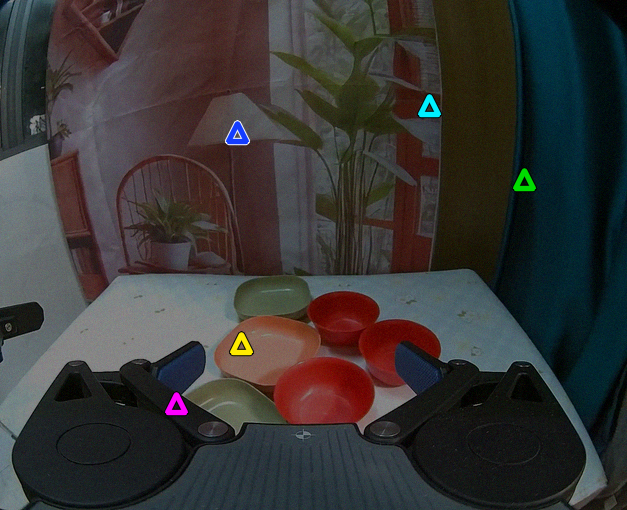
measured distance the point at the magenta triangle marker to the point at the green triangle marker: 72.2 cm.
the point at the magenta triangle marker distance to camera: 6.5 cm.
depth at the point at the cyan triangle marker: 53.5 cm.
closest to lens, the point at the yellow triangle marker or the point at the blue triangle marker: The point at the yellow triangle marker.
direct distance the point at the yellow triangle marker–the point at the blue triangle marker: 48.0 cm.
